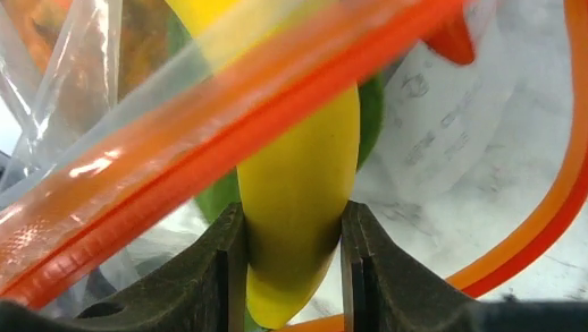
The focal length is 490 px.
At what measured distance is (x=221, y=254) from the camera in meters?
0.101

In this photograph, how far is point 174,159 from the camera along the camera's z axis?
0.109 metres

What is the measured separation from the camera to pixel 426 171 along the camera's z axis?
21.9 cm

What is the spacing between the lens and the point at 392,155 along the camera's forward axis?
226 mm

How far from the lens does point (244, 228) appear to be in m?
0.127

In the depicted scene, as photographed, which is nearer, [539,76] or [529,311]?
[529,311]

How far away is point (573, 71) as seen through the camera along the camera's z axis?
0.553 feet

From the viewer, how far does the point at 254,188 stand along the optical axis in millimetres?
123

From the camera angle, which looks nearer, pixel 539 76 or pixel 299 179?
pixel 299 179

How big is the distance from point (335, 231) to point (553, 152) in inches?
4.07

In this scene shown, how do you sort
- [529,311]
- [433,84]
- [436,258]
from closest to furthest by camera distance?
[529,311]
[433,84]
[436,258]

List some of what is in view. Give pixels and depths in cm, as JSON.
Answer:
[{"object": "zip strip", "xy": [587, 101], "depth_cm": 16.6}, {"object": "banana", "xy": [300, 187], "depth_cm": 12.1}]

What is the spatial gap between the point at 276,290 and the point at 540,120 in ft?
0.389

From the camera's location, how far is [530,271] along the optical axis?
8.14 inches

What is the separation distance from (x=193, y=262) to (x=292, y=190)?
3.3 cm

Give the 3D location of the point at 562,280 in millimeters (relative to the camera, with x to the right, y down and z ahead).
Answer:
(112, 48, 199)

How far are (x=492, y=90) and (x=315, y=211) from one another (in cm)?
10.4

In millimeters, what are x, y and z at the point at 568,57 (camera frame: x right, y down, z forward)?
(98, -39, 169)
